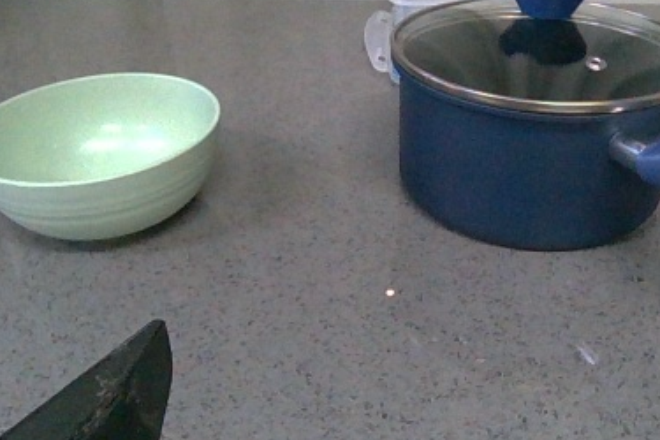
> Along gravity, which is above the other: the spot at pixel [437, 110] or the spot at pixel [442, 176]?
The spot at pixel [437, 110].
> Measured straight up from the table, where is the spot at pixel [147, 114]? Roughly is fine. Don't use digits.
Three centimetres.
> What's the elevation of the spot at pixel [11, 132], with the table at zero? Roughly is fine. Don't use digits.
Five centimetres.
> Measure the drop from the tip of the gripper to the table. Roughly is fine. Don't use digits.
Sixteen centimetres.
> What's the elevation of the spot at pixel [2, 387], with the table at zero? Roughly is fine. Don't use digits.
Zero centimetres.
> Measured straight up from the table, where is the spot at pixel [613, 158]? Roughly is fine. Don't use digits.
Six centimetres.
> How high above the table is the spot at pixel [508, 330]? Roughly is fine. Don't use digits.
Zero centimetres.
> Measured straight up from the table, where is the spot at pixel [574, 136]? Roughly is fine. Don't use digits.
Seven centimetres.
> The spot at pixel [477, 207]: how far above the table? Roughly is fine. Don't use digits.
Two centimetres.
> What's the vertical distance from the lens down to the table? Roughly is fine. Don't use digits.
Twenty-three centimetres.
